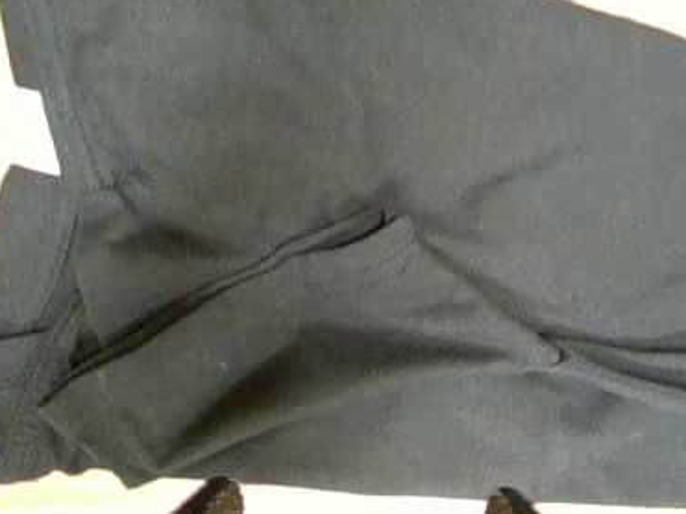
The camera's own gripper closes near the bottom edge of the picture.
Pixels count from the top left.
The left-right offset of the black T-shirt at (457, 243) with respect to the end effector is 0.038 m to the right.
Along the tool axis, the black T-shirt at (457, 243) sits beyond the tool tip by 0.160 m.
